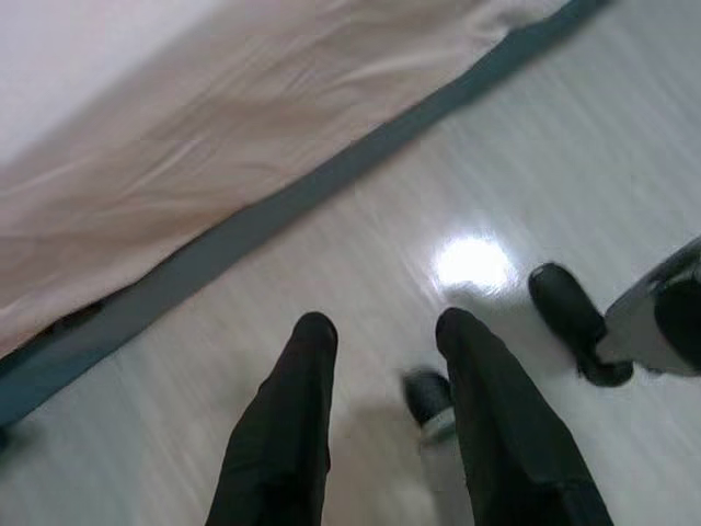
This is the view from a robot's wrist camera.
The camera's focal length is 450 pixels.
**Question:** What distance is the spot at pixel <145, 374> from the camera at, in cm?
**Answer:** 66.7 cm

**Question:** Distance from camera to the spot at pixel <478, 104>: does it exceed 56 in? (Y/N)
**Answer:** N

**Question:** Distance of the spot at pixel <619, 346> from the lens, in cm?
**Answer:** 47.7 cm

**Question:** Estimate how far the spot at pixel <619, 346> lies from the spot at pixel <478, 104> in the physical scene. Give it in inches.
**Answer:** 14.9 in

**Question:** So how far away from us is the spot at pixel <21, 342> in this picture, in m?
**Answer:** 0.392 m

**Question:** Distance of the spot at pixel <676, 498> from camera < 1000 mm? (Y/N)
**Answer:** Y

